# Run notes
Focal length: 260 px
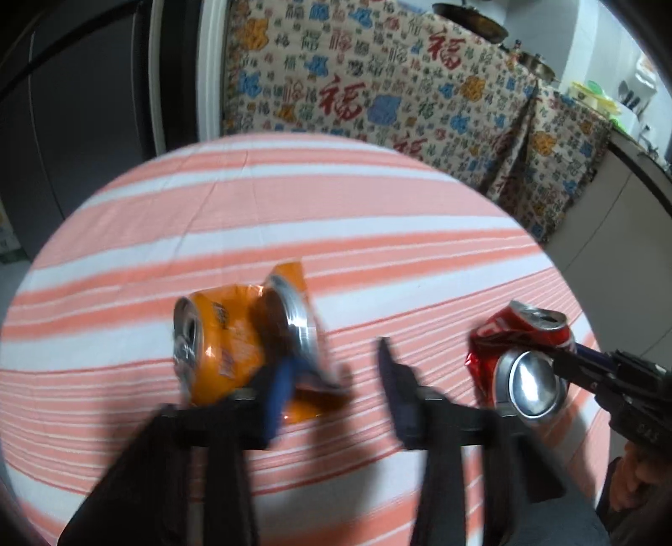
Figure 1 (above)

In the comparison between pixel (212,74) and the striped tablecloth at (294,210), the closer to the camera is the striped tablecloth at (294,210).
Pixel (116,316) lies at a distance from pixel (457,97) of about 35.4in.
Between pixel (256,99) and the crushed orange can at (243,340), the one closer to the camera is the crushed orange can at (243,340).
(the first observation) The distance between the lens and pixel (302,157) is 12.6in.
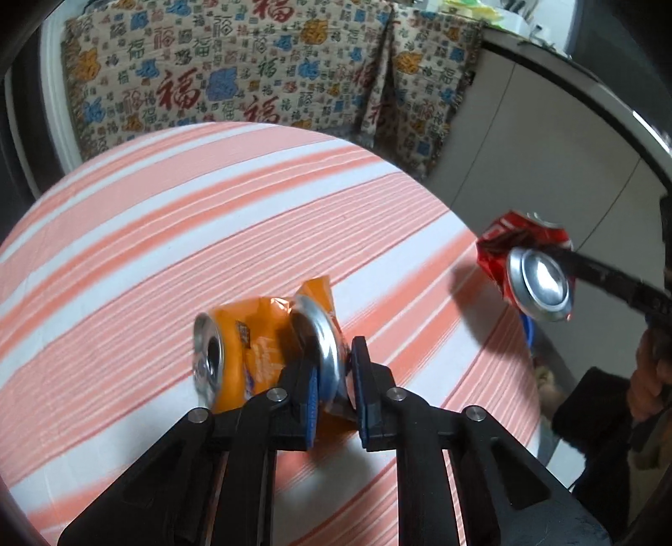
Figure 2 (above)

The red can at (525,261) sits 5.5in from the camera.
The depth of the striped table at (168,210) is 8.3in.
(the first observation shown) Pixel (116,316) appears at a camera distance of 5.3in.
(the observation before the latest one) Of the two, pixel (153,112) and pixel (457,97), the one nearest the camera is pixel (153,112).
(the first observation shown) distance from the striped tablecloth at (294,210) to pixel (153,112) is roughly 22.5in
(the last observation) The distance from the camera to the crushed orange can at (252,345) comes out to 4.1in.
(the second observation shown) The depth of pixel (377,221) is 9.6in.
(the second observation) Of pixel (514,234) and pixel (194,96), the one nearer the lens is pixel (514,234).
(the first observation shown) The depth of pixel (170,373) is 4.9in.
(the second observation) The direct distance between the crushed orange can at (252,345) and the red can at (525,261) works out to 6.8in.
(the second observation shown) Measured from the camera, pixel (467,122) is 24.9in away.
